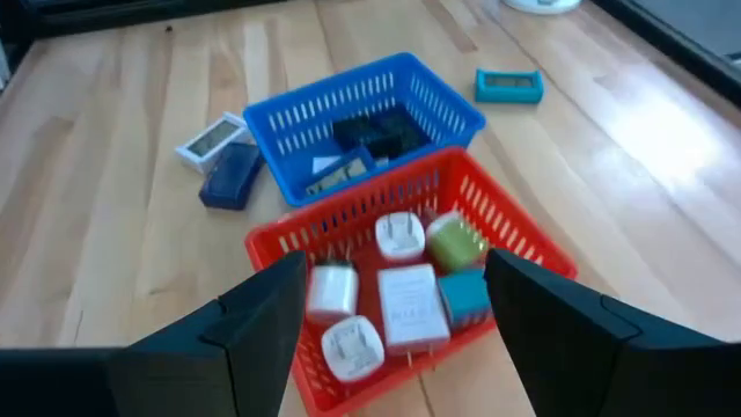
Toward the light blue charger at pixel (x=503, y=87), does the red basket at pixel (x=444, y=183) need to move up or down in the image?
Up
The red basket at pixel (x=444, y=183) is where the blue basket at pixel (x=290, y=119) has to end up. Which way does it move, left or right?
Right
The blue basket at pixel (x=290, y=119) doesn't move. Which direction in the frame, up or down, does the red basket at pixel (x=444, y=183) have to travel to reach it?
Up
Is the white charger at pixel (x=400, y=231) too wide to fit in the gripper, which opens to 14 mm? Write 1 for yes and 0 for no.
1
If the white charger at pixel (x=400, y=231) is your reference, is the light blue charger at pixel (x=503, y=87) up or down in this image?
Up
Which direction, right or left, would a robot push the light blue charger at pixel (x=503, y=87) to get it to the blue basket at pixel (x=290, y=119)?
Left
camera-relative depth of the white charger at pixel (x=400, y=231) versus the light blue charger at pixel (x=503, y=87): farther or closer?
Closer
